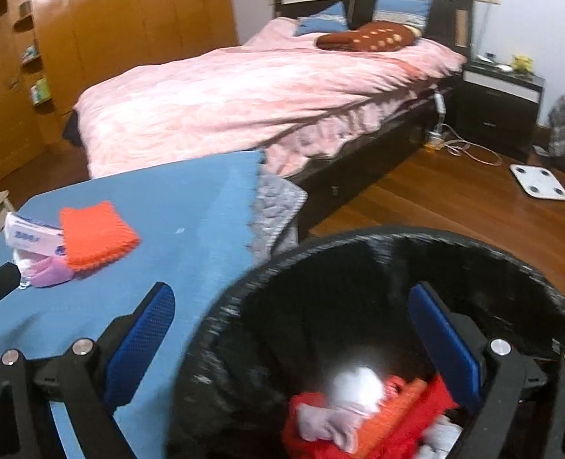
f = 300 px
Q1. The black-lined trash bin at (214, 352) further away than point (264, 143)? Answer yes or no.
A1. No.

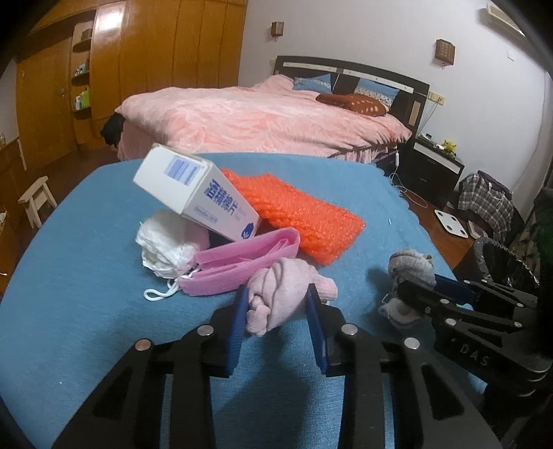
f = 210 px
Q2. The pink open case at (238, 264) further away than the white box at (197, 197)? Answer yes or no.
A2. Yes.

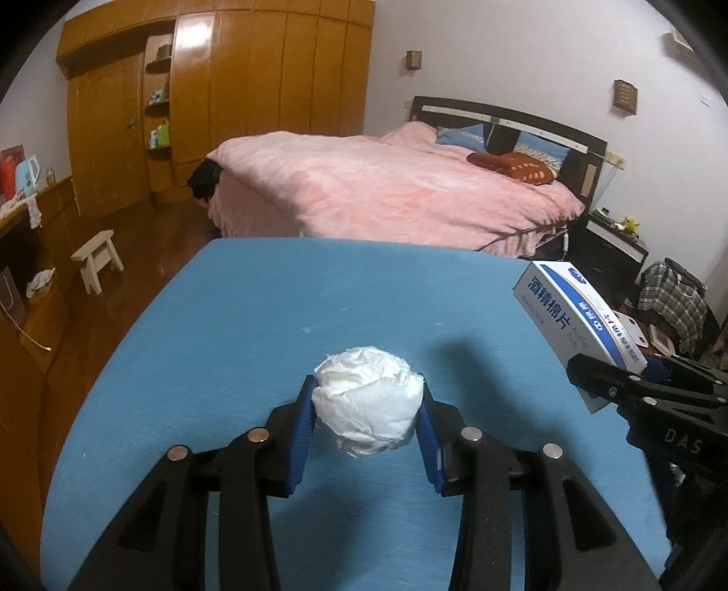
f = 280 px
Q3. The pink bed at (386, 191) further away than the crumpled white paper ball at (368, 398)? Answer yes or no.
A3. Yes.

